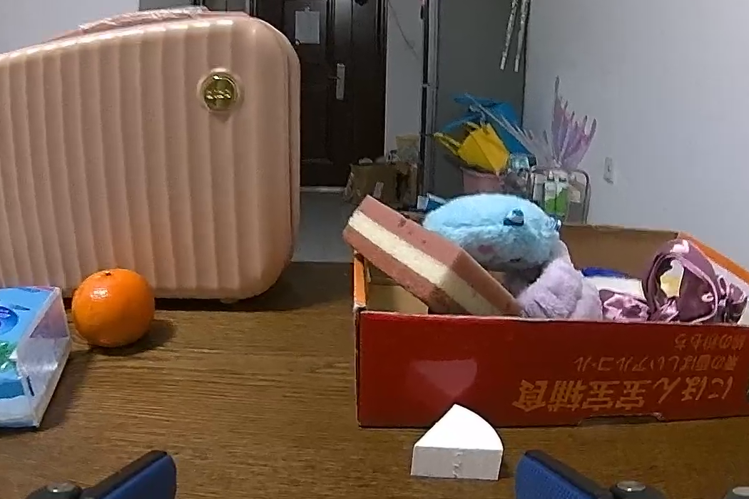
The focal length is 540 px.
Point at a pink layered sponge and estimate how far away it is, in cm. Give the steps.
Pixel: (427, 264)
Opposite edges: (413, 294), (452, 243)
Size in pixels = √((452 - 413)² + (294 - 243)²) = 64 px
Real size ≈ 3.3 cm
Depth = focal length × real size / size in pixels = 540 × 3.3 / 64 = 27.8 cm
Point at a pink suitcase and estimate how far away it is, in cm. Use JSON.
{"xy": [138, 142], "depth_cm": 37.5}
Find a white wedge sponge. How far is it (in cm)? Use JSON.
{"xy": [459, 447], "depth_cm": 25.0}
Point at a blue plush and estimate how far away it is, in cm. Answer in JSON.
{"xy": [502, 232], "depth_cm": 30.1}
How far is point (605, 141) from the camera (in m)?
1.704
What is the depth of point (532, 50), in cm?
247.8
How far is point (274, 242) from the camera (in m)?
0.422
